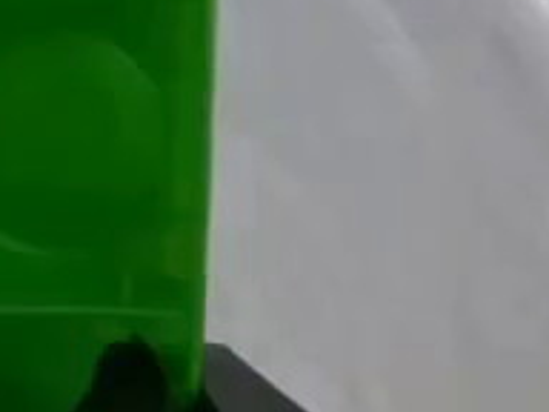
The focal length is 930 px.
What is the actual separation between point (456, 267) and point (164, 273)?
0.291ft

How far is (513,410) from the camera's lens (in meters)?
0.170

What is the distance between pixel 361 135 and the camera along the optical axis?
6.69 inches

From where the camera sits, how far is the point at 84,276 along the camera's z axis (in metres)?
0.094

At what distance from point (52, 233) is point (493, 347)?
0.333 feet

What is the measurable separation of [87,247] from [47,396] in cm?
1.6

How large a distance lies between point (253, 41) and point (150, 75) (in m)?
0.071

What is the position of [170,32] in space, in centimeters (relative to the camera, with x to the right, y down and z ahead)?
(-1.1, -1.7, 9.3)

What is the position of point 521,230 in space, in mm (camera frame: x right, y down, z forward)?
(44, 5, 186)

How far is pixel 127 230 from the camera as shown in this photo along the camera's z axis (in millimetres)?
94

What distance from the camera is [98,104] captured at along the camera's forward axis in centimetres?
9.2

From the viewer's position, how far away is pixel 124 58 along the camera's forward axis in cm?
9.3

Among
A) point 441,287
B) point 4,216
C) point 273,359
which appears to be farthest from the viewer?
point 441,287

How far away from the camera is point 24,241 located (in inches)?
3.62

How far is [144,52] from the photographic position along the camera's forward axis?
3.66 inches

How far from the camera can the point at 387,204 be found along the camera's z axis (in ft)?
0.553

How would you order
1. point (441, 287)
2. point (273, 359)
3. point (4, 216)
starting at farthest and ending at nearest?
point (441, 287) → point (273, 359) → point (4, 216)

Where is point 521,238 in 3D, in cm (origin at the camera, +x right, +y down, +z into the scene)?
(4.4, 0.6, 18.5)

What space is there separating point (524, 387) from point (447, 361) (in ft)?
0.057

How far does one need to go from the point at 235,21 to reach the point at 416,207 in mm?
45

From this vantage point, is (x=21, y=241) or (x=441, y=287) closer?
(x=21, y=241)

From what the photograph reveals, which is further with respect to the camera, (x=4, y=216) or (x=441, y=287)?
(x=441, y=287)

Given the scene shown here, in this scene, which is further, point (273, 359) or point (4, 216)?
point (273, 359)
